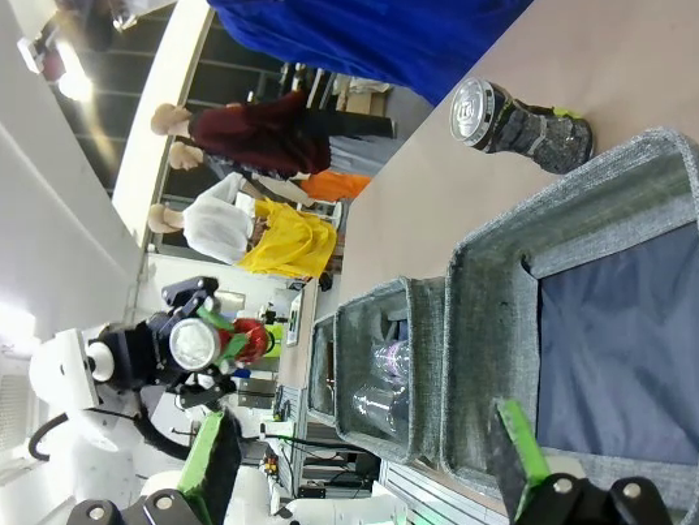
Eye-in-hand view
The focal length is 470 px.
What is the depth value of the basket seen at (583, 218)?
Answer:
349 mm
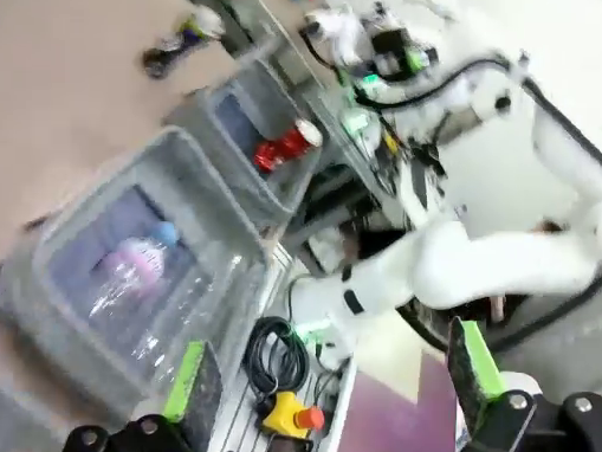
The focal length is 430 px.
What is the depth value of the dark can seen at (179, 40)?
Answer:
586 mm
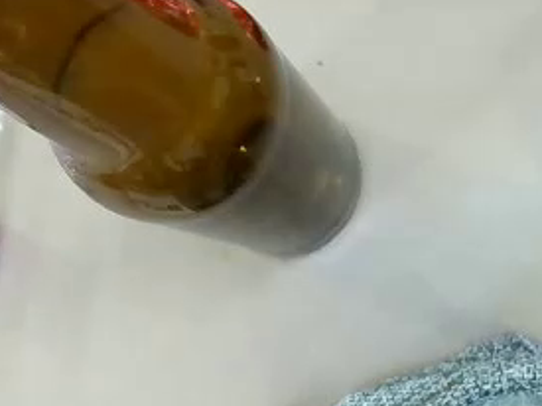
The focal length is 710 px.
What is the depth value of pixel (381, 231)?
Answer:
241 mm
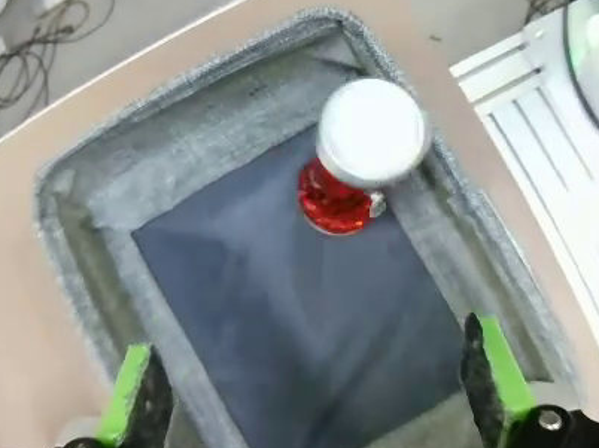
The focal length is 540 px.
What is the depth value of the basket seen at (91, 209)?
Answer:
341 mm
